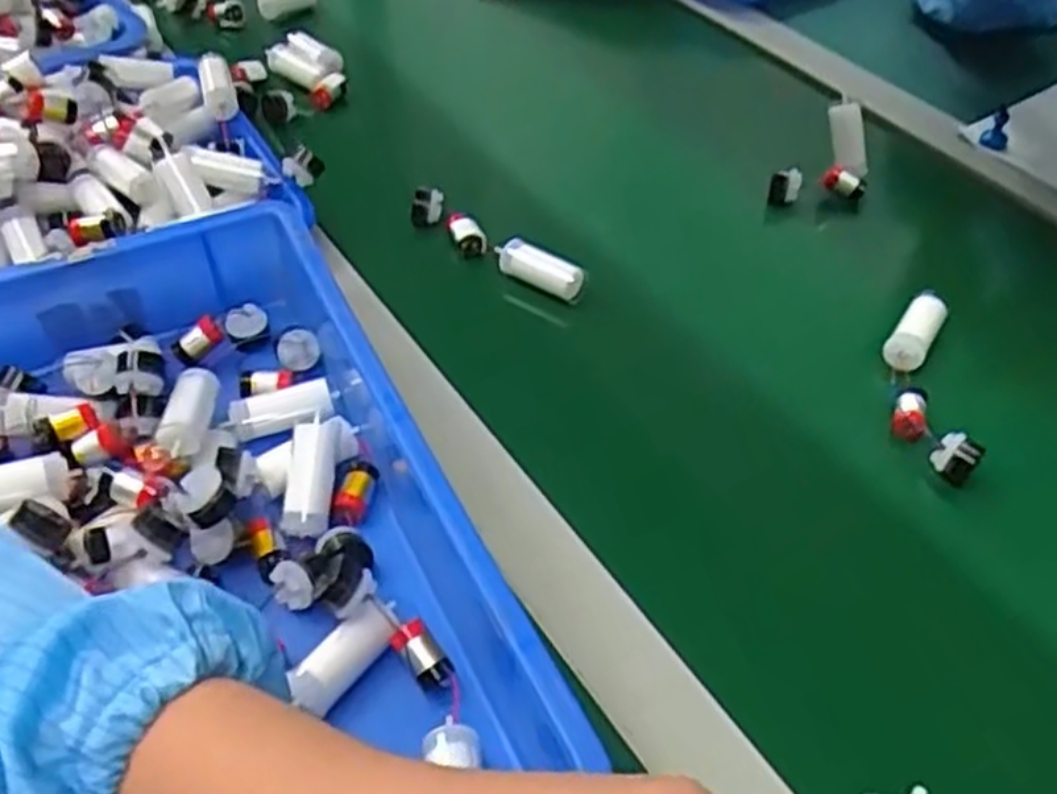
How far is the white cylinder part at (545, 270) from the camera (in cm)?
58.2
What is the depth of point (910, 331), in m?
0.539
